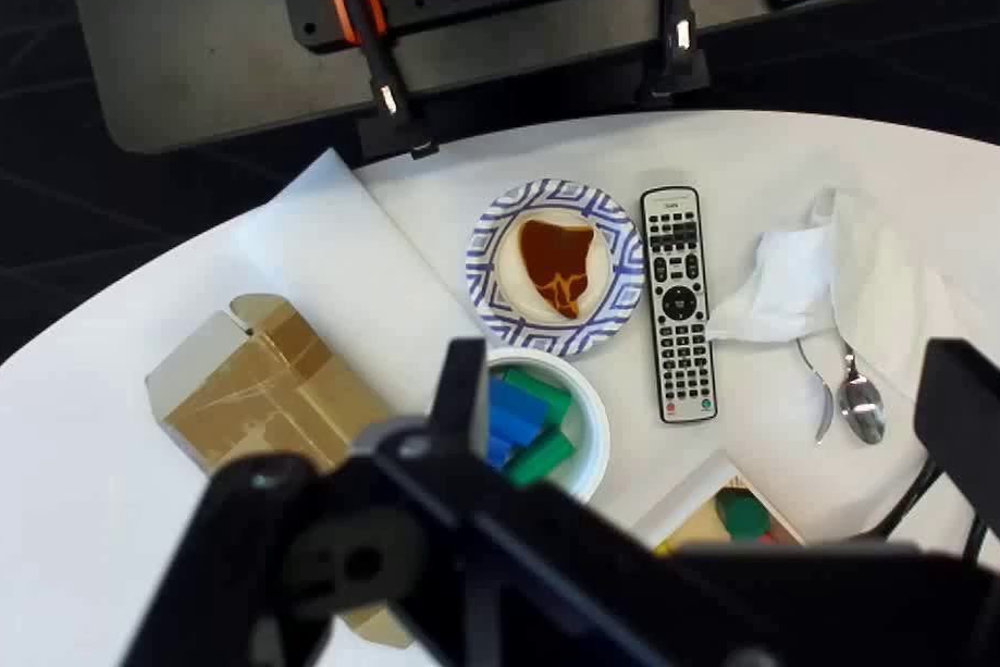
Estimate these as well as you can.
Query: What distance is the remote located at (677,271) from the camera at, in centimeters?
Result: Roughly 69.2 cm
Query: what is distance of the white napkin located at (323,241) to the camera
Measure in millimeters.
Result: Roughly 694 mm
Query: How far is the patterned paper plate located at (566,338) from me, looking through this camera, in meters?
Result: Roughly 0.683 m
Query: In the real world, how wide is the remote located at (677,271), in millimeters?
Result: Roughly 49 mm
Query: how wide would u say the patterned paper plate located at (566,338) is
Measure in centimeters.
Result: Roughly 15.3 cm
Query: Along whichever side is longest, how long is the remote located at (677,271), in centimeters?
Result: Roughly 20.7 cm
